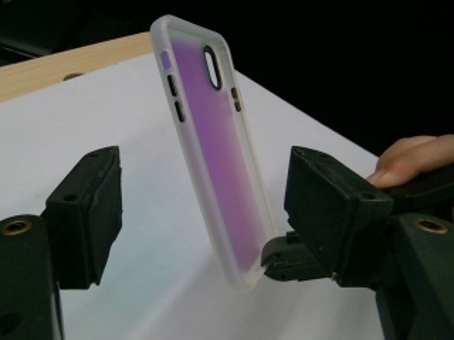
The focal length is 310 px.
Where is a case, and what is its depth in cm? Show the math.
Location: (212, 149)
Opposite edges: (182, 21), (257, 279)
Span in the image = √((257 − 182)² + (279 − 21)²) = 269 px
Physical span ≈ 15.4 cm
Depth = focal length × physical span / span in the image = 310 × 15.4 / 269 = 17.7 cm
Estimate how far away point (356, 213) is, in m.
0.07
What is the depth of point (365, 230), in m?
0.08
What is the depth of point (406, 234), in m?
0.07
